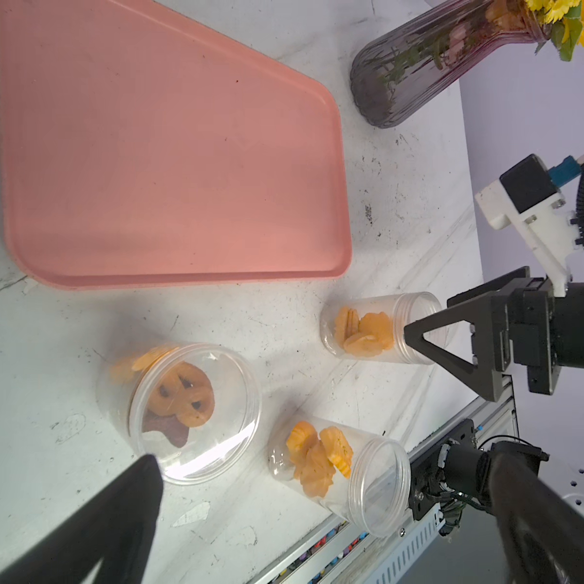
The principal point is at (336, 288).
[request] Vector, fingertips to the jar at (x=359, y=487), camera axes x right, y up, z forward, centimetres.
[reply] (2.1, -8.8, 14.7)
